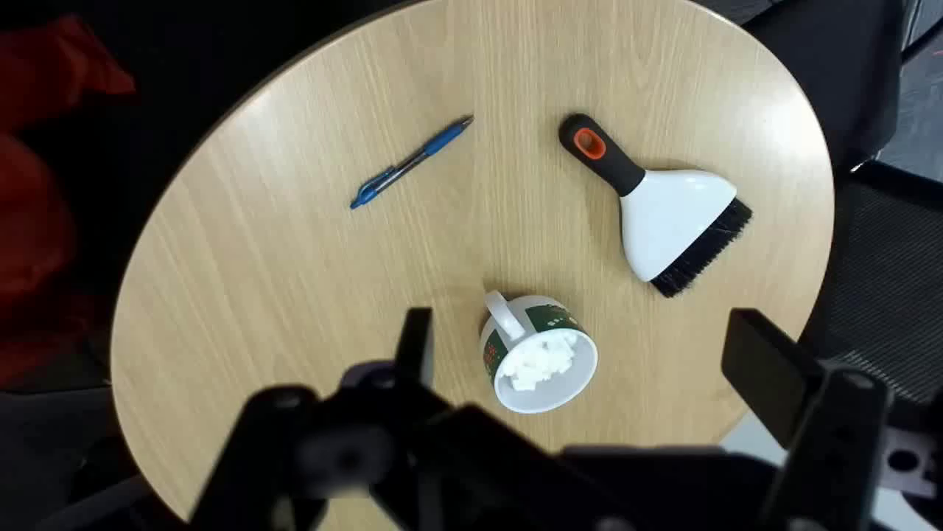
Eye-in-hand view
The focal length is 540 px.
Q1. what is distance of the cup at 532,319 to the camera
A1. About 22.4 in

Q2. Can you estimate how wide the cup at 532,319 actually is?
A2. About 5.3 in

